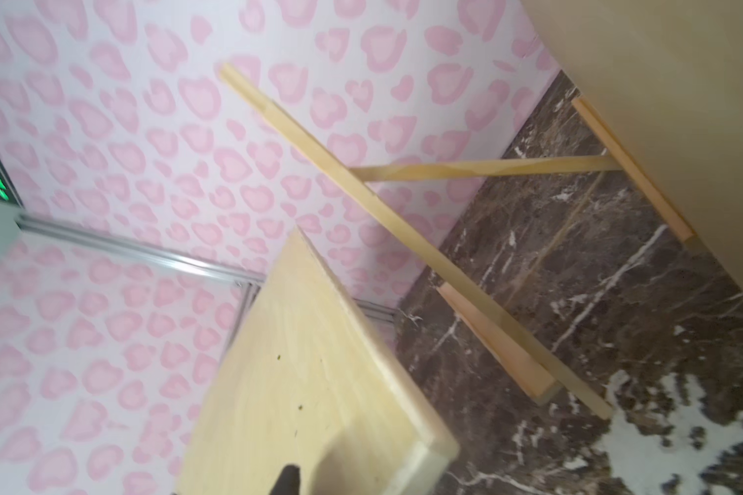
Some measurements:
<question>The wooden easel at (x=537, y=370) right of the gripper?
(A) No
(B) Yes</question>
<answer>(B)</answer>
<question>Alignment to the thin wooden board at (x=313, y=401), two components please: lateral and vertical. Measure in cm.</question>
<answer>1.0 cm to the left; 1.2 cm up</answer>
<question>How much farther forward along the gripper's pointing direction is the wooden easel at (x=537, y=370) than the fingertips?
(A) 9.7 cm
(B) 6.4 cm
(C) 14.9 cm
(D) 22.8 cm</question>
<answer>(C)</answer>
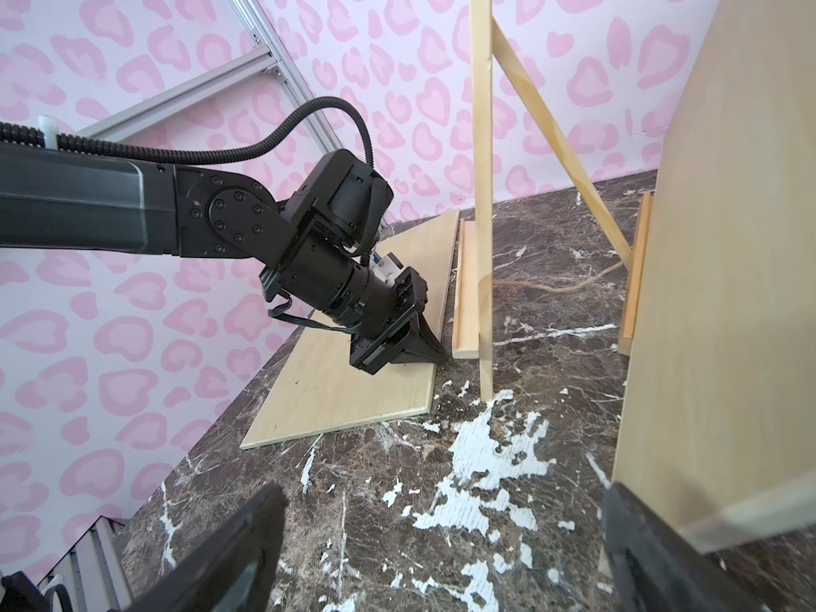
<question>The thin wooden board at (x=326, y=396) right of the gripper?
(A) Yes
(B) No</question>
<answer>(B)</answer>
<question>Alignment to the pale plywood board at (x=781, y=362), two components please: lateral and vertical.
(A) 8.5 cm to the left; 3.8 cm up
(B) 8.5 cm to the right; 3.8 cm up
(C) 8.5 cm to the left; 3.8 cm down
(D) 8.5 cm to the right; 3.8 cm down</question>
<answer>(B)</answer>
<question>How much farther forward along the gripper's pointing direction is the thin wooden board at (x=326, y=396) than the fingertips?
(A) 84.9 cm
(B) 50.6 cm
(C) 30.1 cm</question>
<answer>(C)</answer>
